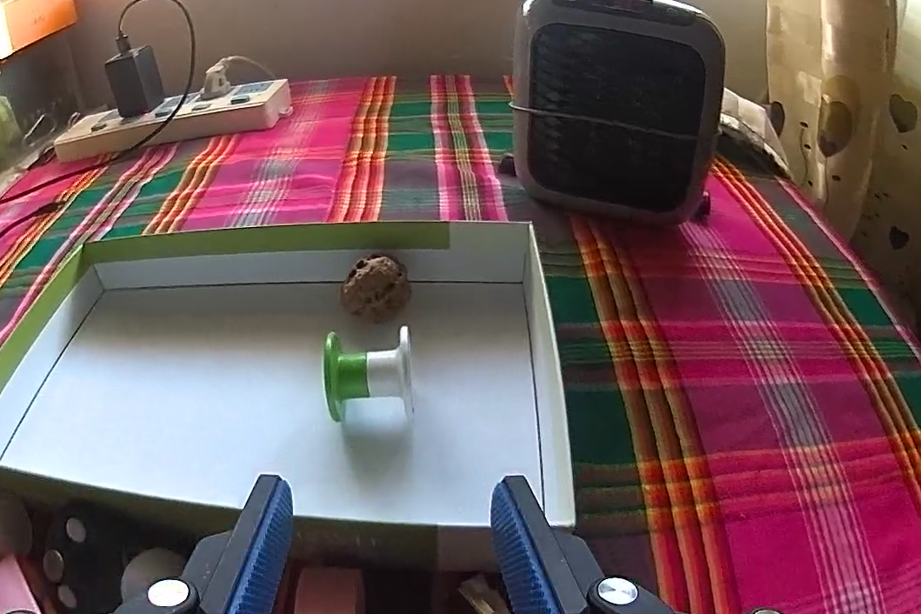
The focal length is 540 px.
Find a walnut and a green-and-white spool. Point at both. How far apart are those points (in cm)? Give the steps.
Walnut: at (378, 283), depth ≈ 22.3 cm
Green-and-white spool: at (349, 373), depth ≈ 18.9 cm
Offset in the image plane ≈ 3.7 cm
Depth offset = 22.3 - 18.9 = 3.4 cm
Distance = √(offset in the image plane² + depth offset²) = √(3.7² + 3.4²) = 5.0 cm
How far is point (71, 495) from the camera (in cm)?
15.4
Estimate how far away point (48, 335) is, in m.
0.233
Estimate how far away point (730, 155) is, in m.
0.358
